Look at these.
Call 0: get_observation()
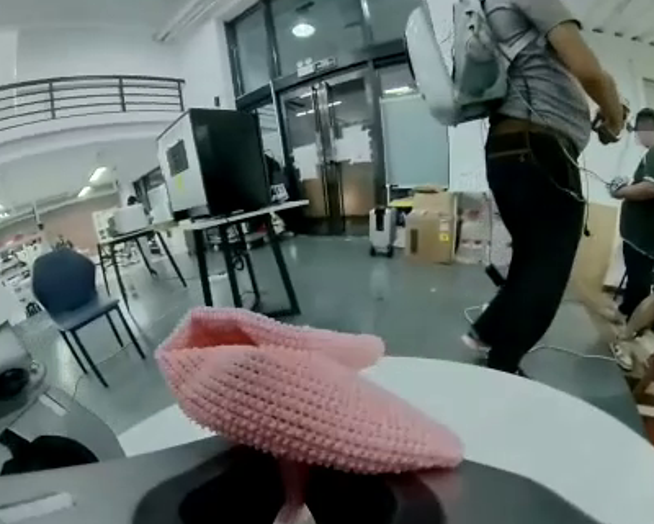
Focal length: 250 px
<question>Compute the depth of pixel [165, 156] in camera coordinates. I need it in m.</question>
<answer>Approx. 1.04 m</answer>
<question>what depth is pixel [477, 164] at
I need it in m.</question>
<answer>Approx. 2.67 m</answer>
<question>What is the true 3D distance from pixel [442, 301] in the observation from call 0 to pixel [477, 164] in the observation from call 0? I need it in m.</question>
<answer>Approx. 1.92 m</answer>
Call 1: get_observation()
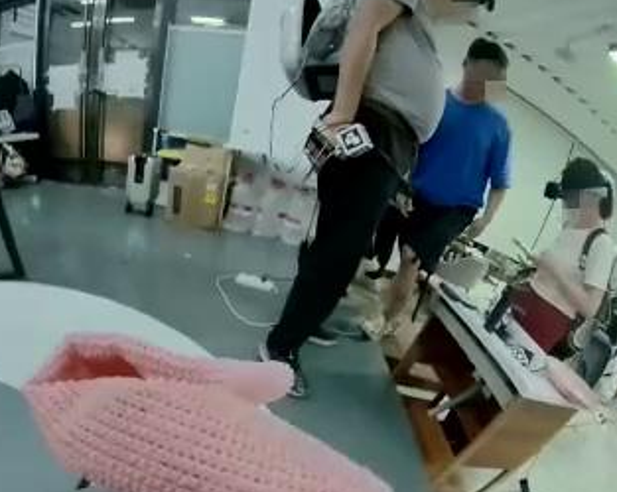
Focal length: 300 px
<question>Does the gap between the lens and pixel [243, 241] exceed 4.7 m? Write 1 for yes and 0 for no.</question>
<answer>0</answer>
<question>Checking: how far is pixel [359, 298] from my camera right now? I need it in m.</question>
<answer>Approx. 2.28 m</answer>
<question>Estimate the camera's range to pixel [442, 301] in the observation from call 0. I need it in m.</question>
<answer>Approx. 1.75 m</answer>
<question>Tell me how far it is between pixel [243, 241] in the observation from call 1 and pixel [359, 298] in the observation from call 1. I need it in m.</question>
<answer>Approx. 1.08 m</answer>
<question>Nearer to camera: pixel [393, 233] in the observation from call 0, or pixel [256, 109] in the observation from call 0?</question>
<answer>Pixel [393, 233] in the observation from call 0</answer>
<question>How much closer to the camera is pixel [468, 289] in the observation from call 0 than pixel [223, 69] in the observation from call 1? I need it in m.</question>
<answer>1.23 m</answer>
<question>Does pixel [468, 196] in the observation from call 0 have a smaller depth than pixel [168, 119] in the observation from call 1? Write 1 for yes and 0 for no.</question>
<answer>1</answer>
